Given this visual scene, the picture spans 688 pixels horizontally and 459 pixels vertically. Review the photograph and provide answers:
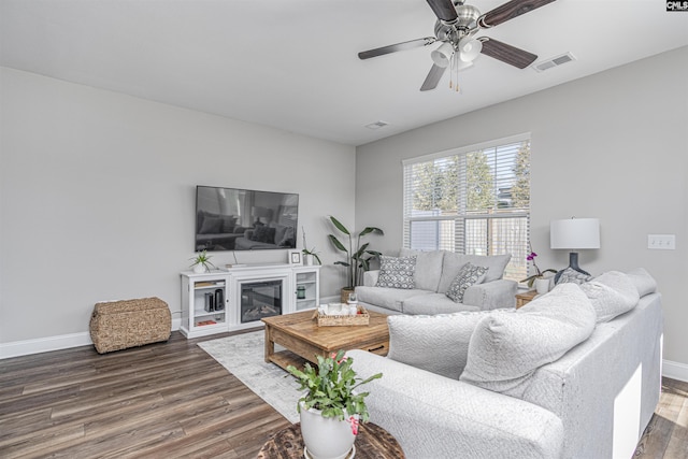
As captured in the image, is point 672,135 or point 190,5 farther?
point 672,135

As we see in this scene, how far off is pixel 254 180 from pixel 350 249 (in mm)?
2033

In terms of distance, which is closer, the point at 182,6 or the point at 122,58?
the point at 182,6

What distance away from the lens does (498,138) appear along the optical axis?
163 inches

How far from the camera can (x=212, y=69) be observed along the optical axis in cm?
332

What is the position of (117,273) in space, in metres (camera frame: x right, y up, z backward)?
(-2.49, -0.48, -3.90)

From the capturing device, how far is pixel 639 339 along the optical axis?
1711 mm

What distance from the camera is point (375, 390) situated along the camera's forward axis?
1.22 m

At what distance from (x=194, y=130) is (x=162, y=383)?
299 centimetres

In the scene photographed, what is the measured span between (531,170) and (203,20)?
11.3ft

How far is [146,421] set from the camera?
2.23 meters

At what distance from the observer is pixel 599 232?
3271 millimetres

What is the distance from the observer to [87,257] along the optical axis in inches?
147

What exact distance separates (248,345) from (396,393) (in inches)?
113

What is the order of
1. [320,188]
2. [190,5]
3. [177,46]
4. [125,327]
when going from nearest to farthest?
[190,5]
[177,46]
[125,327]
[320,188]

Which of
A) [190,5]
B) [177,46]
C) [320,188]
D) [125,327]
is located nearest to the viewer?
[190,5]

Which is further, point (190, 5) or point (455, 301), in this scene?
point (455, 301)

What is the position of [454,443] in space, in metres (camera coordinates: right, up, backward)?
(0.31, -0.61, -1.01)

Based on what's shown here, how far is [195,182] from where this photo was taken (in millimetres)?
4449

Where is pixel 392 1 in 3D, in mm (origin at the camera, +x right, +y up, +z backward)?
(321, 1498, -2330)

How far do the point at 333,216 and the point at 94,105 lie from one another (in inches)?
136

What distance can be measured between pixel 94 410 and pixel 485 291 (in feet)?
10.5

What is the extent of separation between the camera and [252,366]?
313 centimetres
